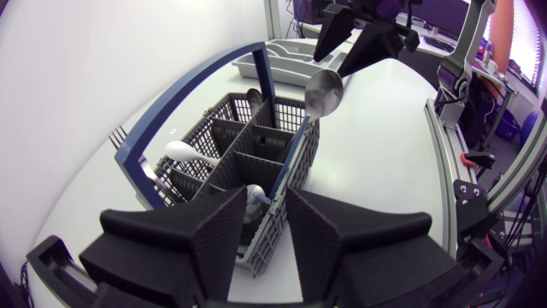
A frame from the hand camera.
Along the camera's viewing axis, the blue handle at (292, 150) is 20.3 cm out.
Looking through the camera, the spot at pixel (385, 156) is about 31.9 cm away.
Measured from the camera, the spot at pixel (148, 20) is 51.7 cm away.
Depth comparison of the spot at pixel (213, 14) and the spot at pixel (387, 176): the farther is the spot at pixel (213, 14).
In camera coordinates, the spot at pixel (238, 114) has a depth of 32.5 cm.
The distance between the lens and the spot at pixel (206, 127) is 27.4 cm.
